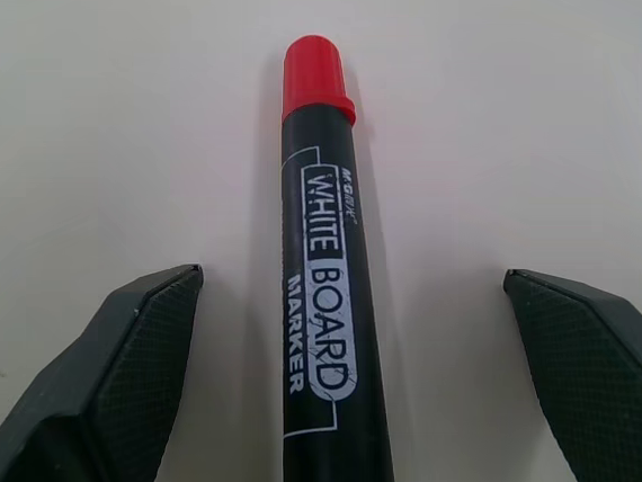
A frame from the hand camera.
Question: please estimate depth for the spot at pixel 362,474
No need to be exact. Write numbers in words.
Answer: Six centimetres.

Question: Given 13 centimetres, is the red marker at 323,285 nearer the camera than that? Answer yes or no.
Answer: Yes.

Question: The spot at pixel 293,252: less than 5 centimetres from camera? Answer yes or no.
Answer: No.

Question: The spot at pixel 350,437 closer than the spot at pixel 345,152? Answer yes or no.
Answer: Yes.

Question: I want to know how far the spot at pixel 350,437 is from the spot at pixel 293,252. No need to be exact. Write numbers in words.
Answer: Four centimetres.

